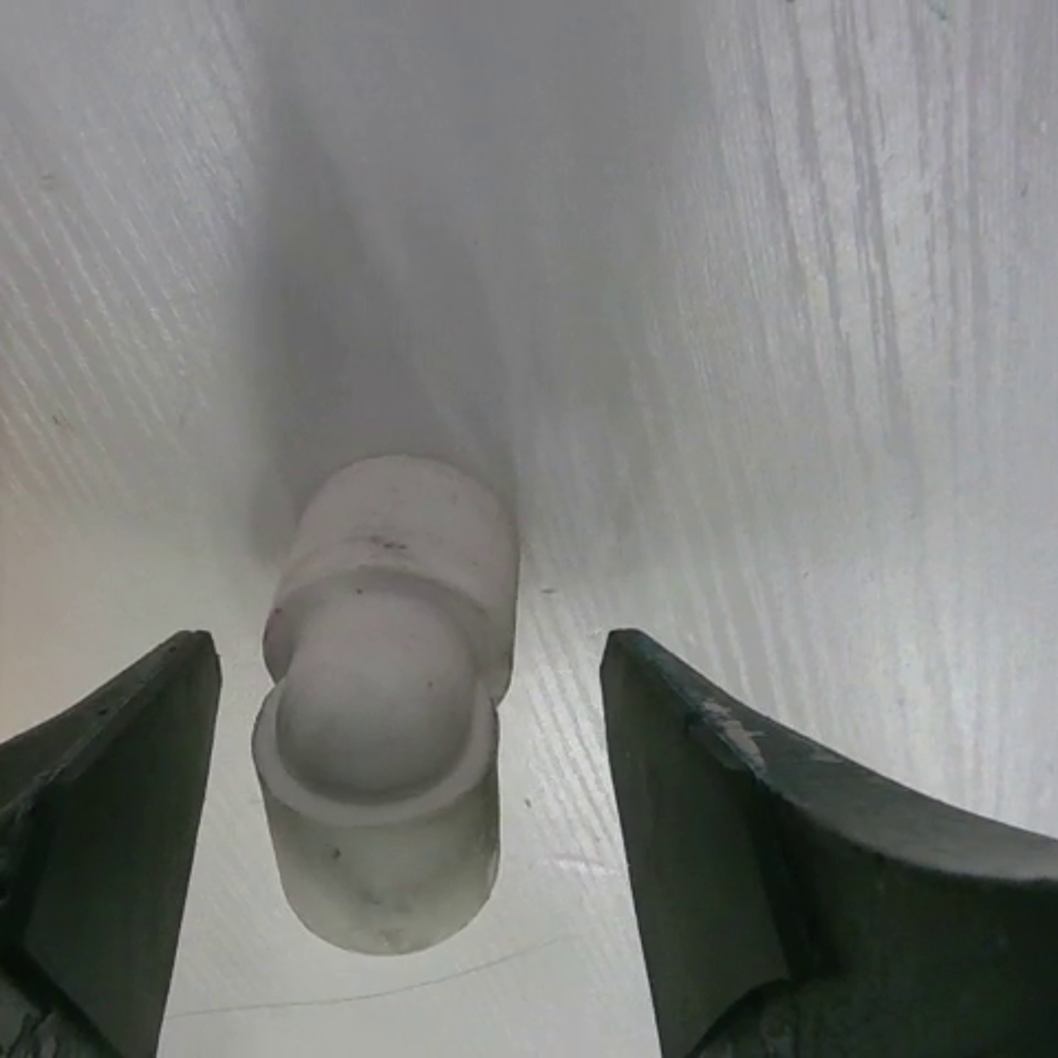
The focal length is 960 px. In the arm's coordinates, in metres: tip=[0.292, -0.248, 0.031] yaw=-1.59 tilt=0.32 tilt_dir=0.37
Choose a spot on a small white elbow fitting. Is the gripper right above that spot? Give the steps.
Small white elbow fitting: at (389, 633)
Where the gripper would land: (408, 650)
Gap right in the image ≈ 0.001 m
Gap up in the image ≈ 0.020 m
Image right, in the arm's axes = (cos(yaw), sin(yaw)) = (cos(-1.59), sin(-1.59)) = (-0.019, -1.000)
Image up, in the arm's axes = (-sin(yaw), cos(yaw)) = (1.000, -0.019)
Move = gap right × image right + gap up × image up = 0.001 × (-0.019, -1.000) + 0.020 × (1.000, -0.019) = (0.020, -0.001) m
New position = tip + move = (0.292, -0.248) + (0.020, -0.001) = (0.312, -0.249) m
Distance to move = √(0.020² + (-0.001)²) = 0.02002 m
Lined up (within 0.02 m)? 0.02002 ≥ 0.02, so no
